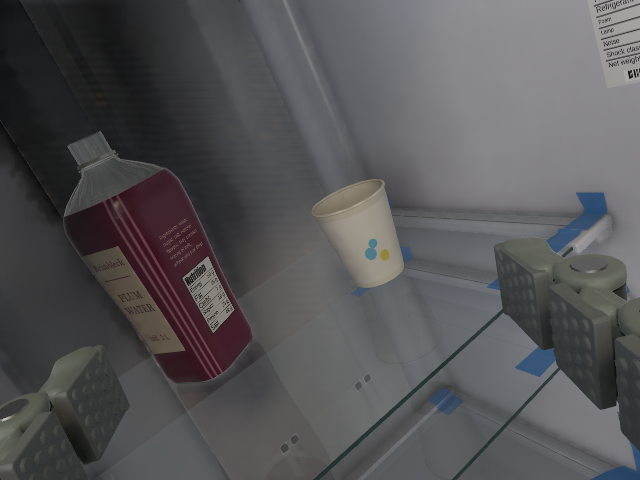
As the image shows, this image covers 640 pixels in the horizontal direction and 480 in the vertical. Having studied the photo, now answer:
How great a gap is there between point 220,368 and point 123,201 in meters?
0.165

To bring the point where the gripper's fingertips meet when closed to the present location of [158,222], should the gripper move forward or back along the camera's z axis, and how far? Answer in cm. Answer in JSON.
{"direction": "forward", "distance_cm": 24.9}

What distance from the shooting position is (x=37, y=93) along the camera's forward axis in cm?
47.9

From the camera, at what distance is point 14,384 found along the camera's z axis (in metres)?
0.485

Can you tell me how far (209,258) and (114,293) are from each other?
8.4 cm

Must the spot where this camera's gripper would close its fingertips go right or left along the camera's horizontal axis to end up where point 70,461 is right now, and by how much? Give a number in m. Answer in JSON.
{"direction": "left", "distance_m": 0.055}

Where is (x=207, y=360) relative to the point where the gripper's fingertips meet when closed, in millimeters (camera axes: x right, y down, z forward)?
(-93, 78, 280)

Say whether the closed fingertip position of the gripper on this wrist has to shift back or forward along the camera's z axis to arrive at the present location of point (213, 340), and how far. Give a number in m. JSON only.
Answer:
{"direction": "forward", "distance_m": 0.281}

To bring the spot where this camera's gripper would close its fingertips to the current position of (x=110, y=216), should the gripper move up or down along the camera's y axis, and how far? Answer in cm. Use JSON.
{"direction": "up", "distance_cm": 4.4}

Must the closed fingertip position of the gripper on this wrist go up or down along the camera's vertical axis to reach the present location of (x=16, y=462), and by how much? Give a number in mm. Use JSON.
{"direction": "down", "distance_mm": 20}

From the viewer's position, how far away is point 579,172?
0.420 m

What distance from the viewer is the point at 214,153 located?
57.1 centimetres

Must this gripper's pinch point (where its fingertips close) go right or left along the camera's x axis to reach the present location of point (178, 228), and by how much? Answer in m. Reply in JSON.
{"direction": "left", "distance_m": 0.114}

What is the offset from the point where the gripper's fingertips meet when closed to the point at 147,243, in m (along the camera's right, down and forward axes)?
(-0.131, -0.023, 0.241)

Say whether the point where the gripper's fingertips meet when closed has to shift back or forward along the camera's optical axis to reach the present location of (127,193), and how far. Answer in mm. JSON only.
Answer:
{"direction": "forward", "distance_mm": 234}

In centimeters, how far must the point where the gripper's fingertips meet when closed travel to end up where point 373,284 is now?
33.3

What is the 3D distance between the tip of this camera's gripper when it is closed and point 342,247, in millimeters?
317

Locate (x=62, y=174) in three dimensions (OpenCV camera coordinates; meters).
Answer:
(-0.257, -0.065, 0.495)

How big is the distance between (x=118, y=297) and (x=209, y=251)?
0.278ft

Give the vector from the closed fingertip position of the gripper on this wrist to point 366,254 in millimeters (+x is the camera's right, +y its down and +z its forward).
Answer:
(47, -12, 312)
